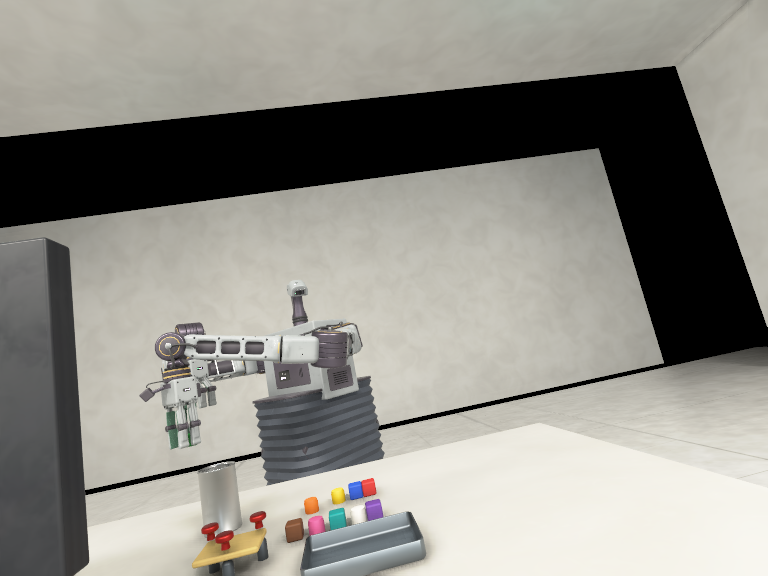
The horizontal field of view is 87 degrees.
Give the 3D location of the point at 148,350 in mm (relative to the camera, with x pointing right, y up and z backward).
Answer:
(-3692, -980, -6361)

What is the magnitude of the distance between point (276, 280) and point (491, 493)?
20.814 ft

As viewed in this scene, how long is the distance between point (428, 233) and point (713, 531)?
6.836 metres

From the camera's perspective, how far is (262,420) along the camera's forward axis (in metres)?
1.526

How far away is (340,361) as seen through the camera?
1115mm

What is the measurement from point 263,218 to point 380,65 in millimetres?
3455

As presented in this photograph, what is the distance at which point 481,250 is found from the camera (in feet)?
23.832

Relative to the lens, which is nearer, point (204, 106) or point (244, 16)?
point (244, 16)

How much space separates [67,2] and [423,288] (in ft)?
17.902

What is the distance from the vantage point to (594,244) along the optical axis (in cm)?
752.2

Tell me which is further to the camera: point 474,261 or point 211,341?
point 474,261

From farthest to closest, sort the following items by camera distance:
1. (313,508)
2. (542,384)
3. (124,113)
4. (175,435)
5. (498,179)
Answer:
(498,179)
(542,384)
(124,113)
(175,435)
(313,508)

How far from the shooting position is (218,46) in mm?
3793

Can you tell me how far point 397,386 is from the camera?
666.0cm

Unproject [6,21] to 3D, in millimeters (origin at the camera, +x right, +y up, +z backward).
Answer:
(-2956, 2087, -3177)

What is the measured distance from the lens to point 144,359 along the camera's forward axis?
20.769 feet

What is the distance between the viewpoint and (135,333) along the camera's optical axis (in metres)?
6.388

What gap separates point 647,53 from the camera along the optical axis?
16.940 ft

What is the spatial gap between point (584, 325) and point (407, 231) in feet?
11.669

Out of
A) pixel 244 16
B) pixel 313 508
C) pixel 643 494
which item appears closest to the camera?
pixel 643 494

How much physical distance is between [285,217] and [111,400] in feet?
12.805

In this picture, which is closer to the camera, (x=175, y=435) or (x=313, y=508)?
(x=313, y=508)

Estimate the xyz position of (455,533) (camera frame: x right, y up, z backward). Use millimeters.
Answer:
(114, -391, -646)
